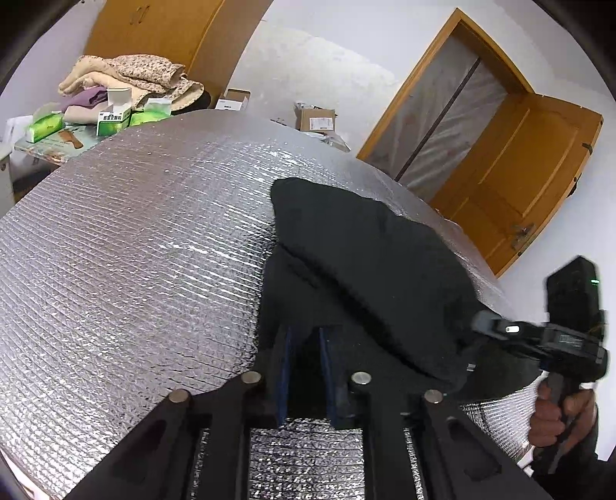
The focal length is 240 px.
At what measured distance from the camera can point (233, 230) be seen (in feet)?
0.58

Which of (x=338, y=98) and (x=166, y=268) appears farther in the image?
(x=338, y=98)

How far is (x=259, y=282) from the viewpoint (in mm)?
156

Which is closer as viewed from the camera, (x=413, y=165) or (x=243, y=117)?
(x=243, y=117)

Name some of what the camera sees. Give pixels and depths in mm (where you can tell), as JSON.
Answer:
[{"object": "black garment", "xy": [369, 250]}, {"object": "silver quilted table", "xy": [127, 250], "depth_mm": 120}, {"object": "open wooden door", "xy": [531, 173]}]

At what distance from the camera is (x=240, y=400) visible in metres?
0.06

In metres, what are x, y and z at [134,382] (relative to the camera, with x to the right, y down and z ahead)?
(-0.079, 0.052, 0.078)

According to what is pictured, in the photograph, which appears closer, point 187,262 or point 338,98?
point 187,262

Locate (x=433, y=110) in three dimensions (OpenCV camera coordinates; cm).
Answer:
(96.0, -119.2, 128.7)

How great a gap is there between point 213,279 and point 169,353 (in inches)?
2.21

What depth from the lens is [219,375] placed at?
0.10 meters

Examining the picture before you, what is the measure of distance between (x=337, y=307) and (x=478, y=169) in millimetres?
1848

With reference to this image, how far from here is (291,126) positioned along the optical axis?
1268 mm

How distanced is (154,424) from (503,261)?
4.576 ft

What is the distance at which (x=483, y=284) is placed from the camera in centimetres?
42.4

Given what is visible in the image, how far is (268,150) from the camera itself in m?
0.34

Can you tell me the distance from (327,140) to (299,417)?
1.28m

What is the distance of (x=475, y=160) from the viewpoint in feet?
4.38
